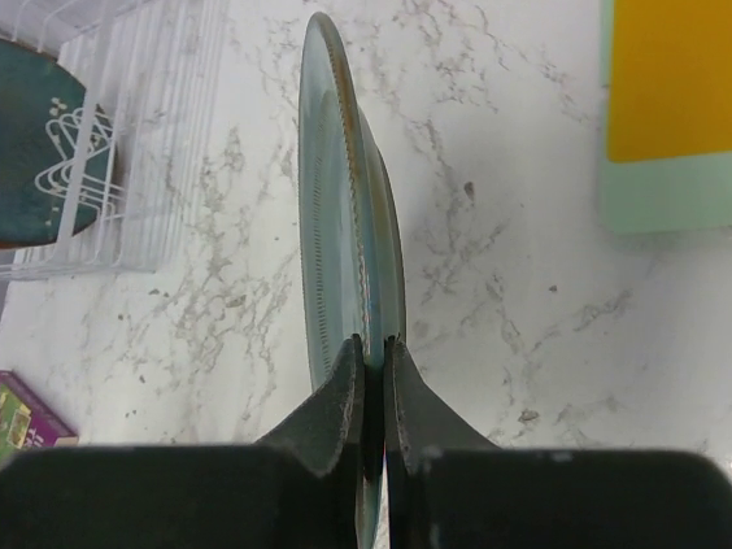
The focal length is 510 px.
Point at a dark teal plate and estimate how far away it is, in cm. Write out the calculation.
Location: (20, 88)
Opposite edges: (27, 49), (27, 245)
Span in the image = 245 − 49 = 196 px
True span ≈ 21.0 cm
Depth = focal length × true span / span in the image = 510 × 21.0 / 196 = 54.6 cm
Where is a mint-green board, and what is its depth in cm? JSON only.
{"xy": [684, 192], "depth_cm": 28.6}
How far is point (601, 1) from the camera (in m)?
0.34
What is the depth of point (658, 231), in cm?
28.8
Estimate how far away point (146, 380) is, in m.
0.52
